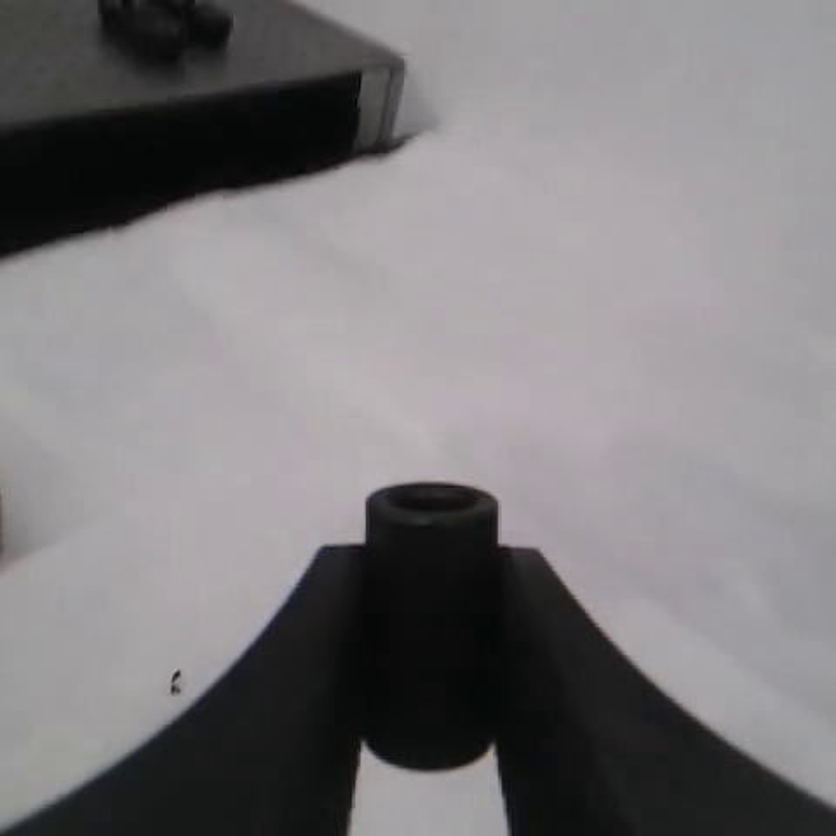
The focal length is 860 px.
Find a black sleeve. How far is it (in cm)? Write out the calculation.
Pixel: (431, 617)
Edge pixels: (430, 483), (430, 770)
Size in the image = 770 - 483 = 287 px
Real size: about 3.6 cm
Depth = focal length * real size / size in the image = 860 * 3.6 / 287 = 10.8 cm
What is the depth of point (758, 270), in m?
0.695
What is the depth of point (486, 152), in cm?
79.5
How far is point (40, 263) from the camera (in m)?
0.618
